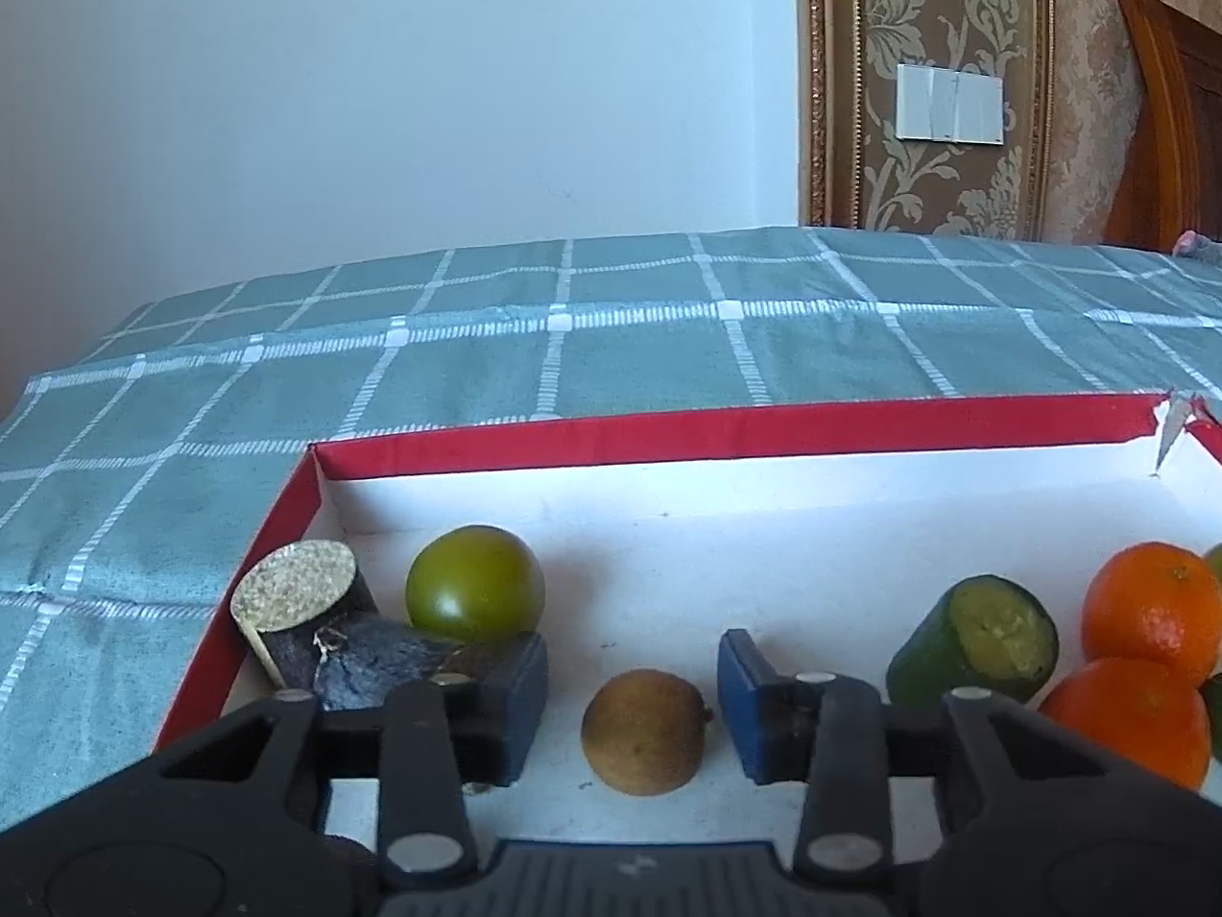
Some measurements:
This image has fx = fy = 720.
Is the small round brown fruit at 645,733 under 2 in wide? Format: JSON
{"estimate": true}
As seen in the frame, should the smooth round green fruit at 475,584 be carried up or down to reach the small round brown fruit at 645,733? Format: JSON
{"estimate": "down"}
